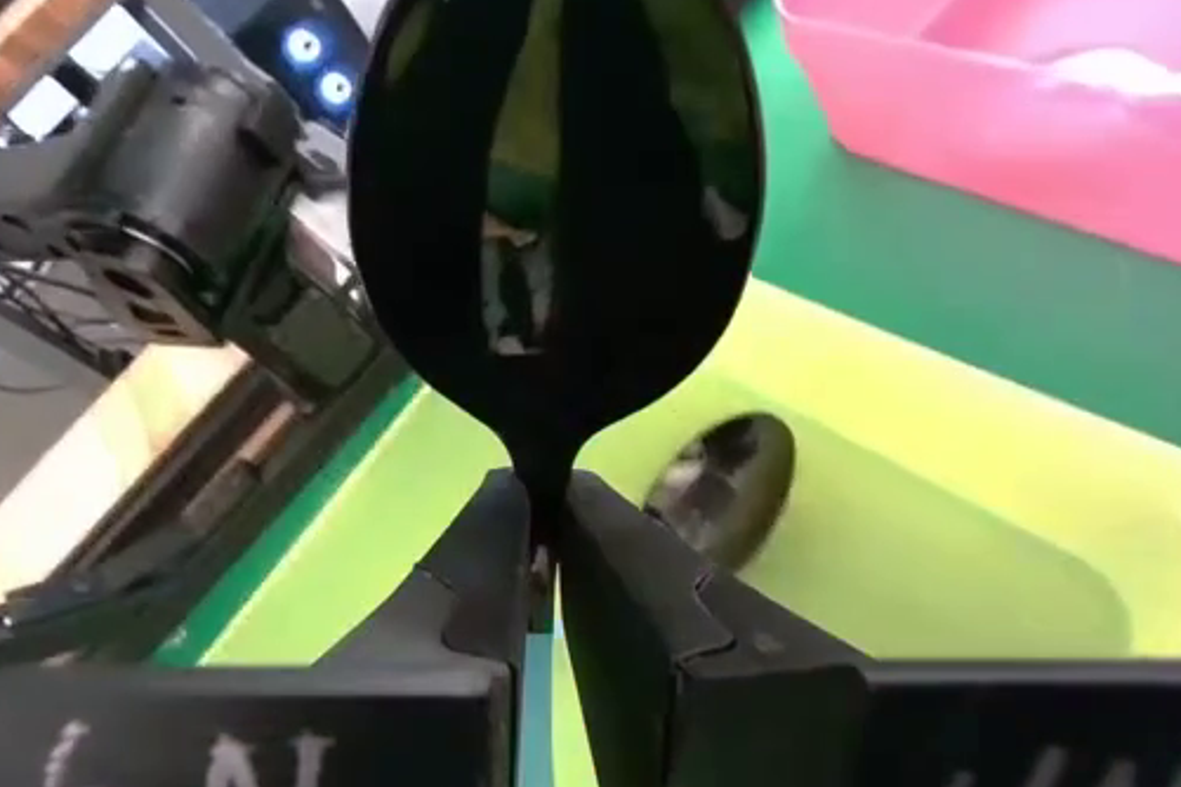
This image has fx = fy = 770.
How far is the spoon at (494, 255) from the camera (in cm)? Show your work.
True size ≈ 4.3 cm
Edge pixels: (354, 255), (750, 255)
Apparent size = 750 - 354 = 396 px
Depth = focal length * true size / apparent size = 770 * 4.3 / 396 = 8.4 cm
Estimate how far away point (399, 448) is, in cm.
24.1
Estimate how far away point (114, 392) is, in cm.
45.4
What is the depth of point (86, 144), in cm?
24.7
